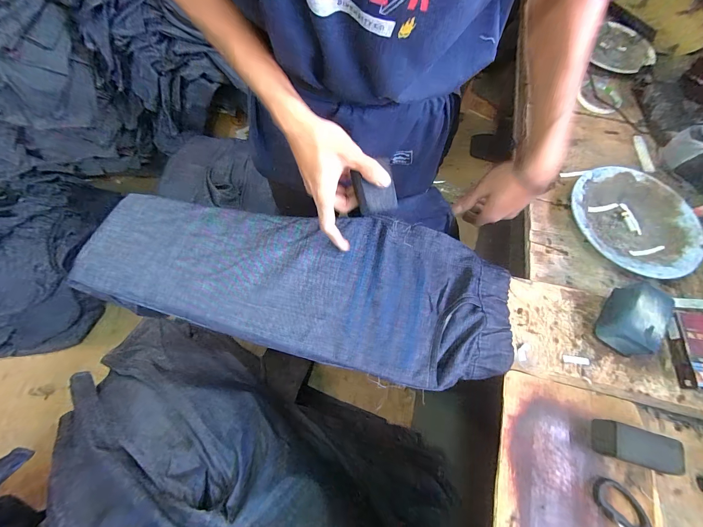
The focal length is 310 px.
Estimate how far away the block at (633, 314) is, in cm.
39.1
